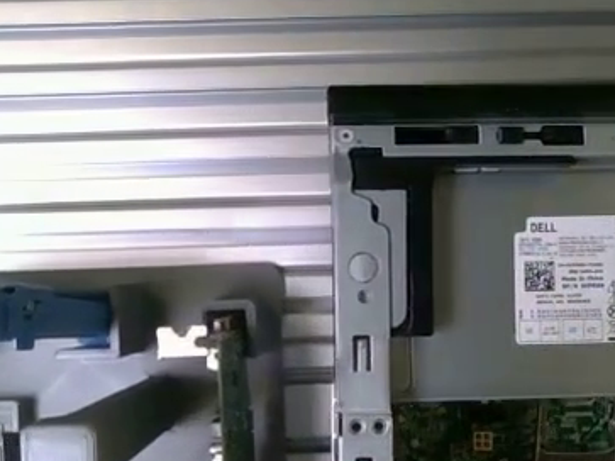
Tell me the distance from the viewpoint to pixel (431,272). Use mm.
approx. 209 millimetres
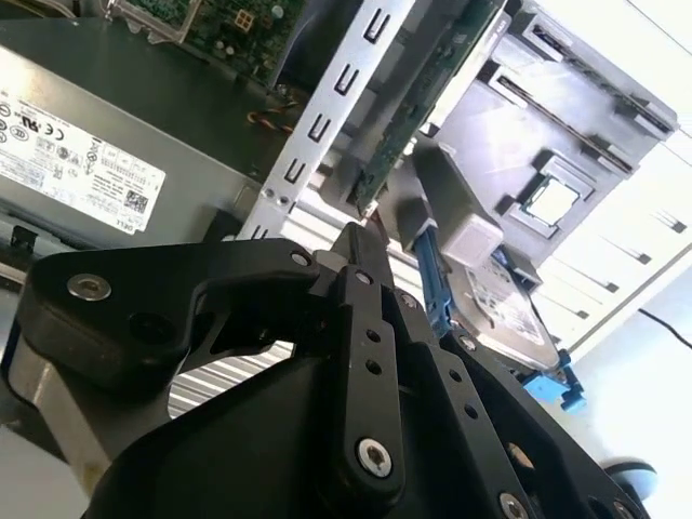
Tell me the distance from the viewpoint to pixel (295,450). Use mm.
approx. 66 millimetres
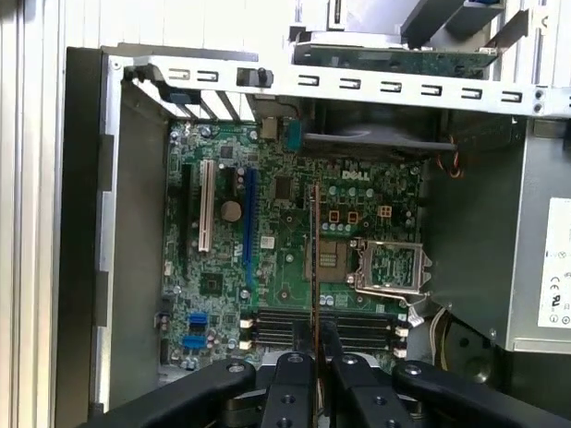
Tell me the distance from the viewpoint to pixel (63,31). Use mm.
approx. 357 millimetres
